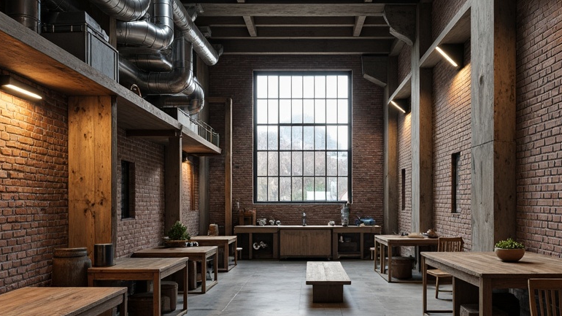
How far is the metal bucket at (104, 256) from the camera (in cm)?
605.5
